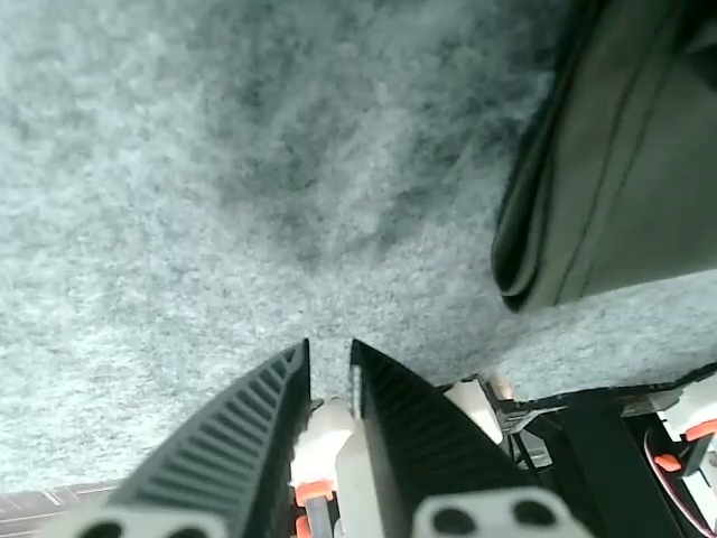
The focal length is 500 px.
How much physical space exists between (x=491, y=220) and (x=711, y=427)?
0.246 metres

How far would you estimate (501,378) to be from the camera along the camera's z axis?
0.224m

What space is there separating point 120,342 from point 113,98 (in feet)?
0.270

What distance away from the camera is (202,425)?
3.77 inches

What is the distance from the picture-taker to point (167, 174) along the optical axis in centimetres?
10.3

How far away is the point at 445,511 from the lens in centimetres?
7.3

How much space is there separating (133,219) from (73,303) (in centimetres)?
3.6

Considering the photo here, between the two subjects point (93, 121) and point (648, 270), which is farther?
point (648, 270)

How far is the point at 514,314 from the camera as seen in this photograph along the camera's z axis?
0.175 m

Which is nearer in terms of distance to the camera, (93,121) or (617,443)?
(93,121)

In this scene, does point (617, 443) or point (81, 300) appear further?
point (617, 443)

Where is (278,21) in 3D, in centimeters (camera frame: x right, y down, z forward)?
(-1.3, -4.1, 8.3)

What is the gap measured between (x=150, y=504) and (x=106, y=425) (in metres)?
0.129

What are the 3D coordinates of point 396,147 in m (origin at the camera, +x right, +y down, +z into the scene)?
(0.009, -0.026, 0.108)

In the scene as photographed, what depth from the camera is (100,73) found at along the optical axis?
85 millimetres

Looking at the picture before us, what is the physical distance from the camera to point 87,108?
0.292 ft

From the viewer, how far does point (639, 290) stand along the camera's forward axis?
18.0 cm

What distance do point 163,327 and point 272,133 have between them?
0.241 feet

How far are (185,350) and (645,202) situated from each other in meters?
0.140

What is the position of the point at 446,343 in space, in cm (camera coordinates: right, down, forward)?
(3.3, 2.7, 18.4)

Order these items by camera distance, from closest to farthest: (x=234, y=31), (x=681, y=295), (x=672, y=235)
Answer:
(x=234, y=31) < (x=672, y=235) < (x=681, y=295)

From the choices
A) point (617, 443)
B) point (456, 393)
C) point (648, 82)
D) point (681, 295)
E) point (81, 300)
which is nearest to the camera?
point (648, 82)

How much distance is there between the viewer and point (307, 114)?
0.098 metres
